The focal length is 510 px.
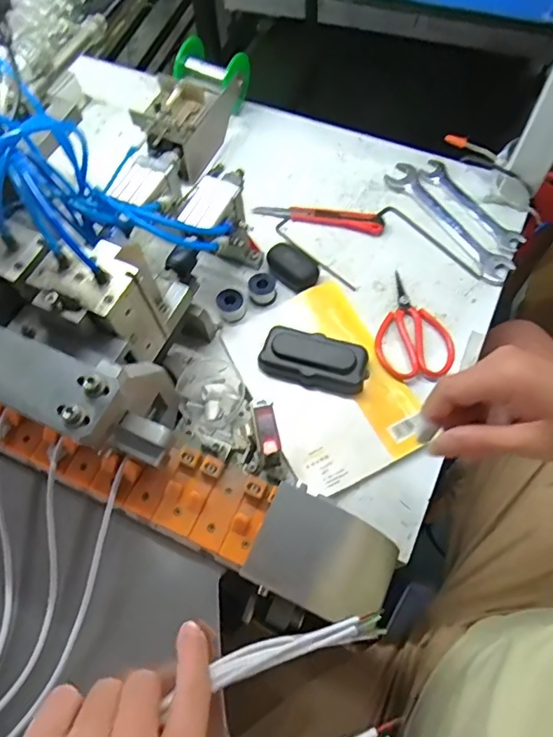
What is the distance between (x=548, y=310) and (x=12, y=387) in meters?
1.09

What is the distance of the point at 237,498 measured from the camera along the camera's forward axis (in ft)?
1.13

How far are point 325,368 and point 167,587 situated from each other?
248mm

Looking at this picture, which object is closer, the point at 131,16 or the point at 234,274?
the point at 234,274

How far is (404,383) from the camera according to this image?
0.51 m

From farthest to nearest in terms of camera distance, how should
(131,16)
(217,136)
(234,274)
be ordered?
1. (131,16)
2. (217,136)
3. (234,274)

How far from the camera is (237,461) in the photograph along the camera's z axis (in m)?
0.48

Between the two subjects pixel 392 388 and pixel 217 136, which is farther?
pixel 217 136

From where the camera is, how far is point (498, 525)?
565 millimetres

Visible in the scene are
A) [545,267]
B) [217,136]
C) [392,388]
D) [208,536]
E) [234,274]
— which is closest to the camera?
[208,536]

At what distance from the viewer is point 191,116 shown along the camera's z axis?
58.8 cm

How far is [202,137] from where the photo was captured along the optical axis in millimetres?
625

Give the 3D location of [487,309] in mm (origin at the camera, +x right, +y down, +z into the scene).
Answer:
(225, -63, 538)

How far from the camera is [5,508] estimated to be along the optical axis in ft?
1.18

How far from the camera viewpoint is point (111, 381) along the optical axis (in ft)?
0.97

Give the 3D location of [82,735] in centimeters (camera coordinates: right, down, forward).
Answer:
(-8.9, 16.9, 23.3)

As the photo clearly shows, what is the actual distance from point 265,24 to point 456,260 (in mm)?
1594

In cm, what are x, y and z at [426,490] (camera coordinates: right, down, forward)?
(13.7, 11.2, 46.2)

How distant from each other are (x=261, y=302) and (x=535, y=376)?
31.2 centimetres

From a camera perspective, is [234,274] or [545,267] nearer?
[234,274]

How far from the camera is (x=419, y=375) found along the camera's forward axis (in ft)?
1.66

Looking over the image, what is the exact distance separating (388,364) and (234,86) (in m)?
0.40

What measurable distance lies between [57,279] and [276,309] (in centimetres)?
24.5
